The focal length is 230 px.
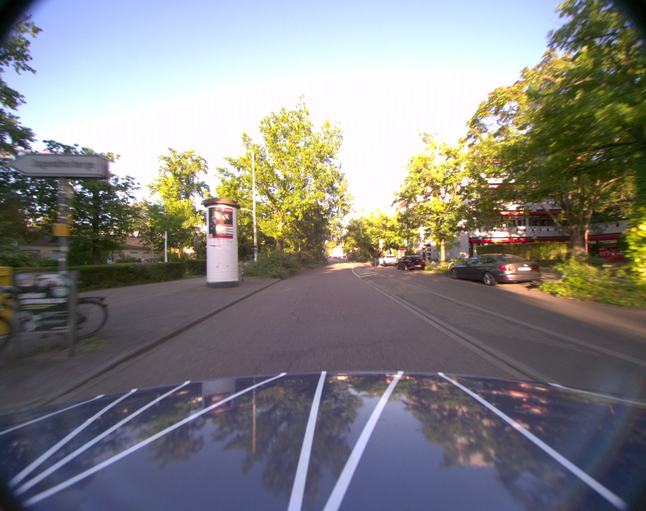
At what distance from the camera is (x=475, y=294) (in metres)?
9.34

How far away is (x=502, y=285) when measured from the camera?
11498 mm

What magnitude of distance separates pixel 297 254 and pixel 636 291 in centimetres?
2405

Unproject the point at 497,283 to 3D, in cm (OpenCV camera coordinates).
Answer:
(778, 115, 1021)

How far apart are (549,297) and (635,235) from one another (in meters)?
2.76

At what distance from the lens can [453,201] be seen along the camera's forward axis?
16581 millimetres

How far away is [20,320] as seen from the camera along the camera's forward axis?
325 centimetres

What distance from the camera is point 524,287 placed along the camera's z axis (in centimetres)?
1058

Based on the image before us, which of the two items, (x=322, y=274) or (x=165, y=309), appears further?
(x=322, y=274)

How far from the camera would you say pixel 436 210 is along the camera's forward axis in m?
15.7

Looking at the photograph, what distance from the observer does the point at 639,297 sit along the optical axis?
6.28m

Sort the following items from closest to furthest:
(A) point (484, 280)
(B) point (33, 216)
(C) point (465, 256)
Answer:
1. (A) point (484, 280)
2. (B) point (33, 216)
3. (C) point (465, 256)

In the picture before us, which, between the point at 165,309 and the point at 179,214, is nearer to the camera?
the point at 165,309

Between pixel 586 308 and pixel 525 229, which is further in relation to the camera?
pixel 525 229

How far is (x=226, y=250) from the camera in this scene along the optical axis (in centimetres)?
1063

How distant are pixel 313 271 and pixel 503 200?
1970cm

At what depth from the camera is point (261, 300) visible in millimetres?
8896

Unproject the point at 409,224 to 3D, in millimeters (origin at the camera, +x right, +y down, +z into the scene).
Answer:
(7674, -2999, 20409)

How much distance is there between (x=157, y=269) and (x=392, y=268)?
21413mm

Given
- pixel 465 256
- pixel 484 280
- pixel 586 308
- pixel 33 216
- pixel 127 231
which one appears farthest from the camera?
pixel 465 256

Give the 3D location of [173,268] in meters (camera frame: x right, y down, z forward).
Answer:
(-9.29, 0.61, 13.94)

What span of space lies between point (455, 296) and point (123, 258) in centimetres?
4859

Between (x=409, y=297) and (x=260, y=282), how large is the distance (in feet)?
30.7
